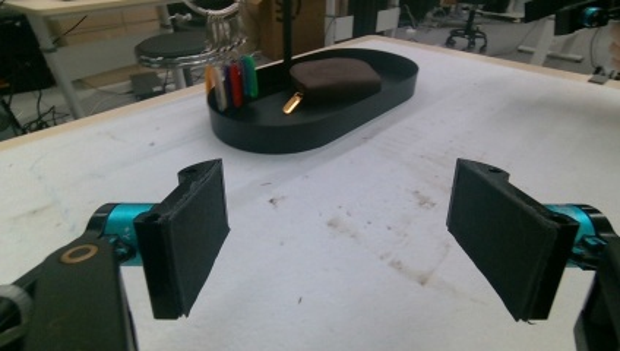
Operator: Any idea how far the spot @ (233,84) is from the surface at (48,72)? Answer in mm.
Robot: about 2429 mm
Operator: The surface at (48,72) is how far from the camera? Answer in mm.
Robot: about 2058 mm
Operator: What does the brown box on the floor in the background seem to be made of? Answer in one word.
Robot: Cardboard
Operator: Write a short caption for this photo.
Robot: An open gripper faces a black tray on a white worktable.
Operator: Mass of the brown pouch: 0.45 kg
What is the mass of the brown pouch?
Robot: 0.45 kg
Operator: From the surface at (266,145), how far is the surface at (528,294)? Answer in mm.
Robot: about 244 mm
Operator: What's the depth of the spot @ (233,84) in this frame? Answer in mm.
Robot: about 346 mm
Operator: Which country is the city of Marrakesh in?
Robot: Morocco
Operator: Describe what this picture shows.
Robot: Two black gripper jaws are held open over a scuffed white table, with a dark oval tray holding a brown zippered pouch and some colorful items behind them.
